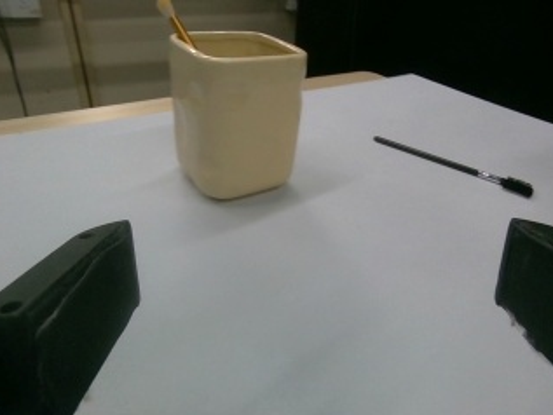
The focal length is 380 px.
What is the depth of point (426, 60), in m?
1.228
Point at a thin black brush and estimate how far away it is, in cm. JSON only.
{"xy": [452, 166], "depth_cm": 38.4}
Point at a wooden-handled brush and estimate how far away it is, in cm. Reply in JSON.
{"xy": [173, 23], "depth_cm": 27.1}
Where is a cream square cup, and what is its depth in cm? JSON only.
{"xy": [236, 114], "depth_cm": 25.4}
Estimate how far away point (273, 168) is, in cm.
30.1
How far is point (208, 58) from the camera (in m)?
0.232
